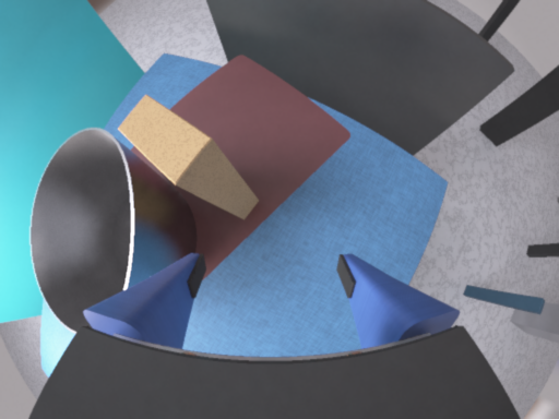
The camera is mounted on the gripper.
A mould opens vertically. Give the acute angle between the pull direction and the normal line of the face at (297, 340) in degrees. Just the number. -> 0
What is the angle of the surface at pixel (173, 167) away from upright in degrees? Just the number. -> 90
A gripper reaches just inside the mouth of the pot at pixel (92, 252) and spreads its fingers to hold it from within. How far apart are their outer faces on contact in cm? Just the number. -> 21.1
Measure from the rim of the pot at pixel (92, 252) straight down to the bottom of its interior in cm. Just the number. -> 15.9
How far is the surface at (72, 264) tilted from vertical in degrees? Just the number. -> 7
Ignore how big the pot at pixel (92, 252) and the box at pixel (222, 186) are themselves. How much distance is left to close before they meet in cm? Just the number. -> 1.6
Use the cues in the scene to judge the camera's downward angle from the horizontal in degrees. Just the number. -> 81
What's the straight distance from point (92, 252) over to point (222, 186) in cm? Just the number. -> 27.8
